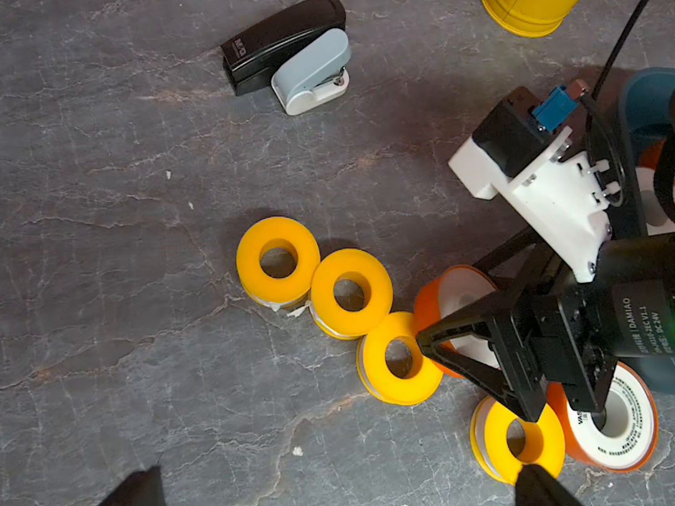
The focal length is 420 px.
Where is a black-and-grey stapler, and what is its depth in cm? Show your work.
Pixel: (288, 53)
Edge pixels: (233, 87), (347, 37)
Size in the image = sqrt((347 - 233)^2 + (87 - 37)^2) = 124 px
Real size ≈ 9.6 cm
Depth = focal length * real size / size in the image = 420 * 9.6 / 124 = 32.5 cm
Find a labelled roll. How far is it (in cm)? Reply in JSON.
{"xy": [619, 446], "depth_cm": 29.5}
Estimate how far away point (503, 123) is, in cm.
20.4
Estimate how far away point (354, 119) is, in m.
0.361
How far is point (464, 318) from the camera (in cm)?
23.2
